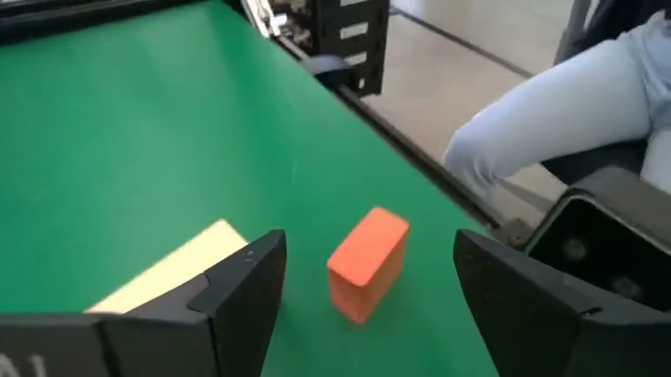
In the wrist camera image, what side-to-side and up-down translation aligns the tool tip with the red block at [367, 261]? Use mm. 1 millimetre left / 3 millimetres down
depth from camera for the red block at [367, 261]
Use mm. about 110 millimetres
